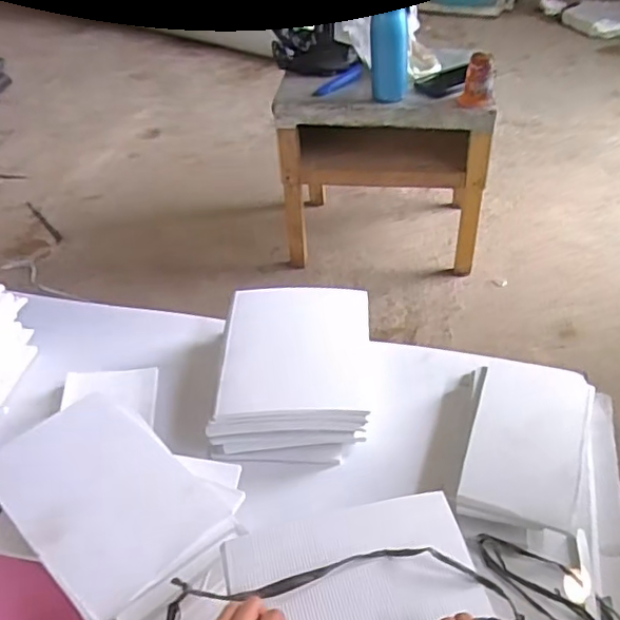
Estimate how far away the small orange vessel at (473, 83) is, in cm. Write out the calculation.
Edge pixels: (478, 52), (475, 107)
True size ≈ 10.1 cm
Size in pixels = sqrt((478 - 475)^2 + (107 - 52)^2) = 55 px
Focal length ≈ 610 px
Depth = focal length * true size / size in pixels = 610 * 10.1 / 55 = 112.0 cm
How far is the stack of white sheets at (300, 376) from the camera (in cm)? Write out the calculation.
Edge pixels: (290, 287), (290, 463)
True size ≈ 28.3 cm
Size in pixels = 463 - 287 = 176 px
Depth = focal length * true size / size in pixels = 610 * 28.3 / 176 = 98.1 cm
